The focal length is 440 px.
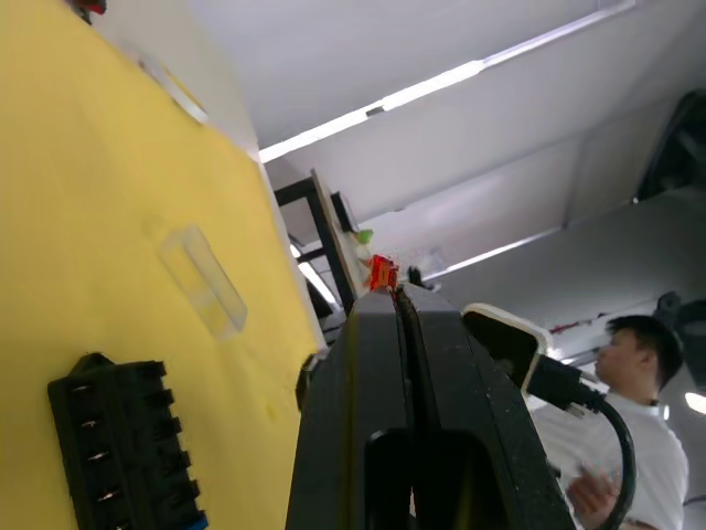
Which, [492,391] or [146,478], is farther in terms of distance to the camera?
[146,478]

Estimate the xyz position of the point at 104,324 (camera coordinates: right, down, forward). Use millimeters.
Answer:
(-128, 34, 226)

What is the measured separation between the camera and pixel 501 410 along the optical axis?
0.06m

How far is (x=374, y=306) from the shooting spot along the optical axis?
8.1cm

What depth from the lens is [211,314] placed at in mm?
334

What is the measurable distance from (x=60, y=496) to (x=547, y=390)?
218mm

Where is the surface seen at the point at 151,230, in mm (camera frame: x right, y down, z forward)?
(-140, -22, 310)

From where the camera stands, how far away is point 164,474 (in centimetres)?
19.3

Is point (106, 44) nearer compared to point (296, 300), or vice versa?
point (106, 44)

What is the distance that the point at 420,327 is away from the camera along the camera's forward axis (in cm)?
7.2

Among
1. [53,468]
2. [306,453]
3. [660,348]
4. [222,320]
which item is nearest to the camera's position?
[306,453]

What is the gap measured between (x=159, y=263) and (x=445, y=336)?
273 millimetres

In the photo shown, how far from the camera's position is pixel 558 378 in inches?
8.23

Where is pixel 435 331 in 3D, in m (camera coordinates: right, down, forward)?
(0.015, 0.012, 0.071)

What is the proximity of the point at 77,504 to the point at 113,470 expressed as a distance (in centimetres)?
1.6

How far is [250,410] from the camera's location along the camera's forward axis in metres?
0.34

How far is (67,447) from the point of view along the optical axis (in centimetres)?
17.3

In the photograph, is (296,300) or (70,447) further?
(296,300)

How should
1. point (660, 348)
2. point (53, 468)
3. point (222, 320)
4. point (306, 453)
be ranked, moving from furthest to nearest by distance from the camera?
point (660, 348) → point (222, 320) → point (53, 468) → point (306, 453)

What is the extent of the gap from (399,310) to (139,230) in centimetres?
26.4

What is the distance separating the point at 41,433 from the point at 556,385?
22.8 cm

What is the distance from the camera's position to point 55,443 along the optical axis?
0.17m
